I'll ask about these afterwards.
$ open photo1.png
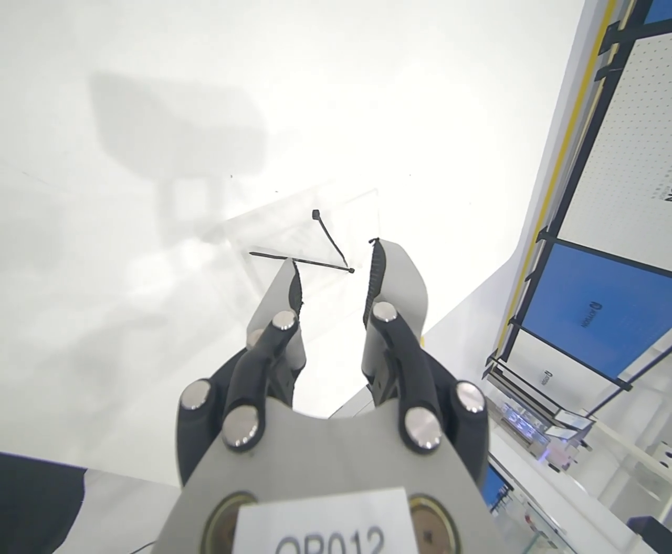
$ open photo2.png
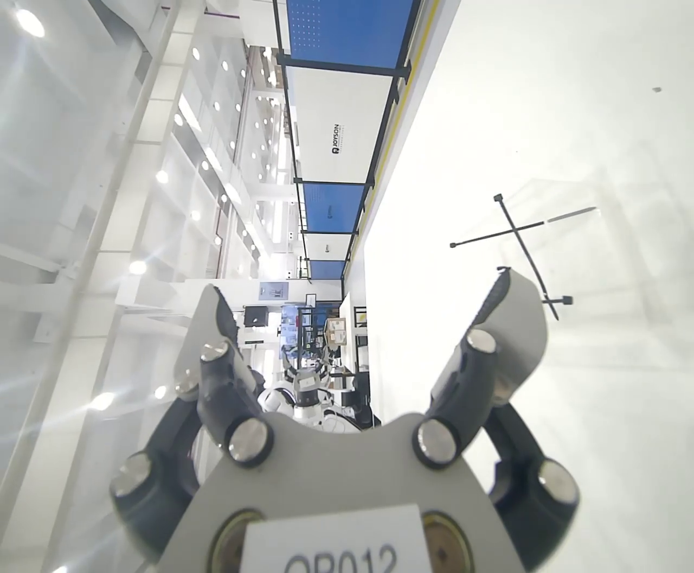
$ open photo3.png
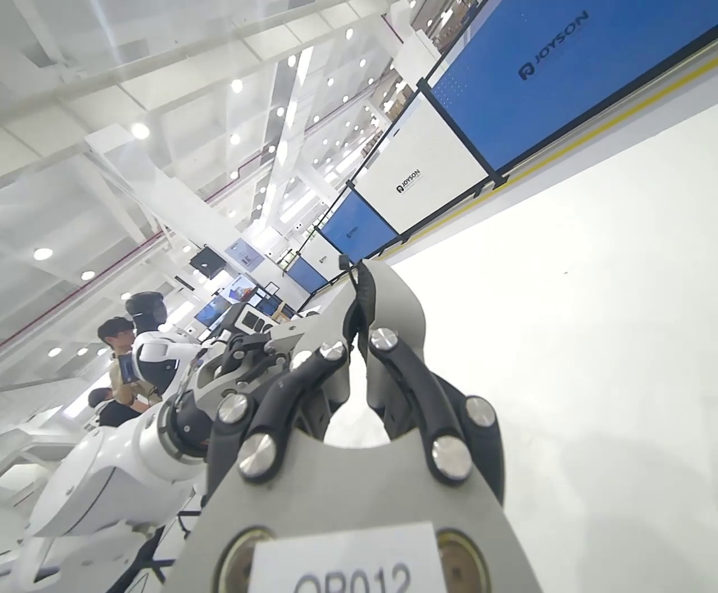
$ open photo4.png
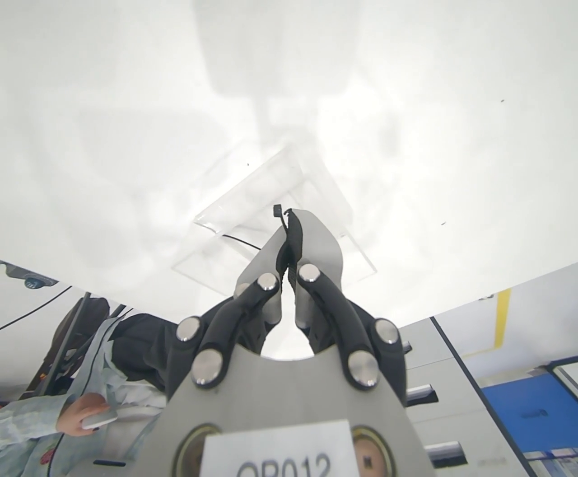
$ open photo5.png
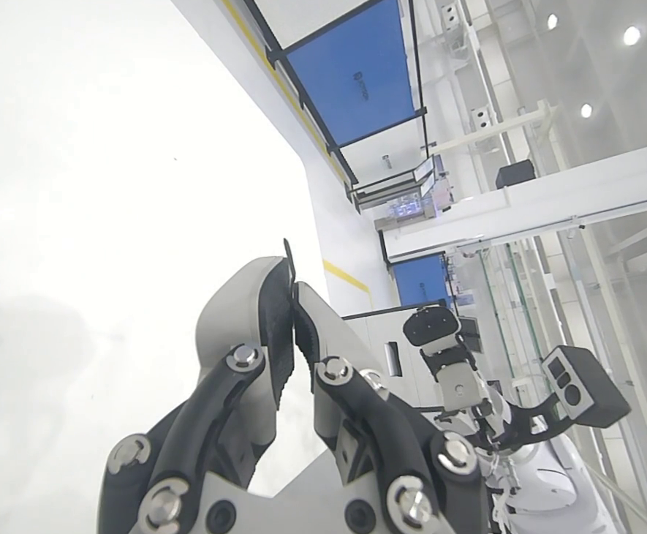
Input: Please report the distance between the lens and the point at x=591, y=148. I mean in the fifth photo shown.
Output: The point at x=591, y=148 sits about 492.7 cm away.
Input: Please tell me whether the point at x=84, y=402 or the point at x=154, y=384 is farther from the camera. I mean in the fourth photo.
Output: the point at x=154, y=384
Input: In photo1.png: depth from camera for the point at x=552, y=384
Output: It's about 282.7 cm away.
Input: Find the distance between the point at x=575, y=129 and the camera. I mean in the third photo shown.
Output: It's about 184.7 cm away.
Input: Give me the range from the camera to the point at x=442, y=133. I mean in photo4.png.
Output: Looks like 12.7 cm.
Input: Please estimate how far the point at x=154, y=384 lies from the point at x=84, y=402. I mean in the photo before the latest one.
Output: I'd say 17.3 cm.
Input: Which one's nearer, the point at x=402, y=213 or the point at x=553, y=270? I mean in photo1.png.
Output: Closer: the point at x=402, y=213
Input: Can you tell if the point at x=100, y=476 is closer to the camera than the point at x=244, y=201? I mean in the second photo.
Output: yes
